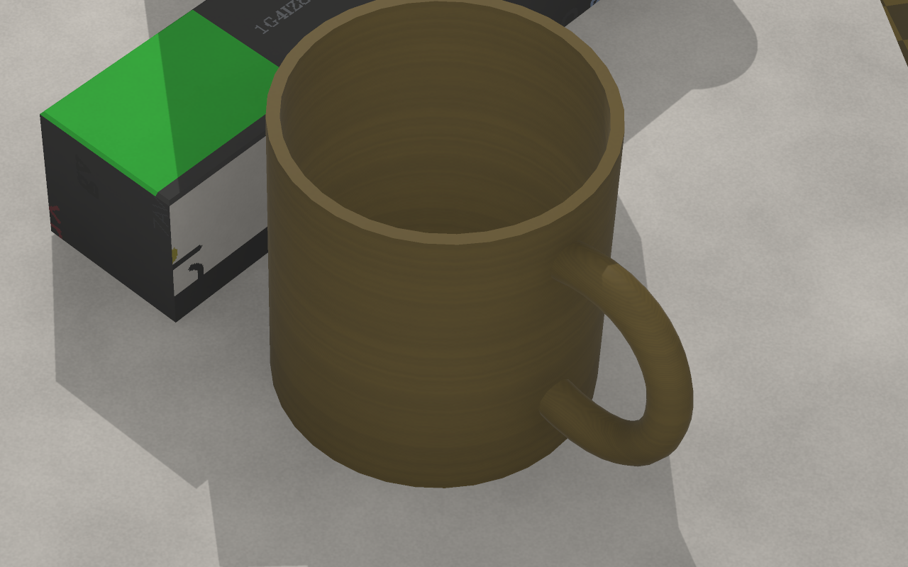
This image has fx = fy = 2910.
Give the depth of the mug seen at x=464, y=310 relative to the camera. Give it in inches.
24.0
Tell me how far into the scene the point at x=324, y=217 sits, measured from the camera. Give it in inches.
23.7
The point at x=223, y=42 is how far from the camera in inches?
27.1
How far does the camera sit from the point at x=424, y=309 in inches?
24.0
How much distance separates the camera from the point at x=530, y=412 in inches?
25.3
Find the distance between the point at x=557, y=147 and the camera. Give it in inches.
26.0
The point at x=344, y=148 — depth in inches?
26.2
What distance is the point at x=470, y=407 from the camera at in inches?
24.9
